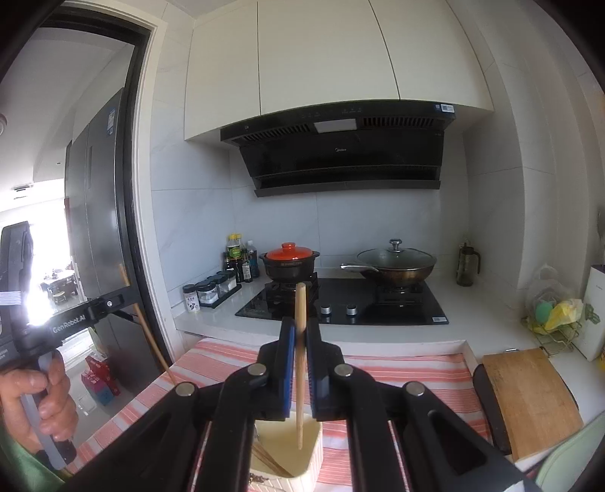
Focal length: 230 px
Q1. With col = int(2 * x / width), which index would the wok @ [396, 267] get, column 0 or column 1?
A1. column 1

Q2. Which side border of the image, left or right, has more space between it and the wok?
A2. left

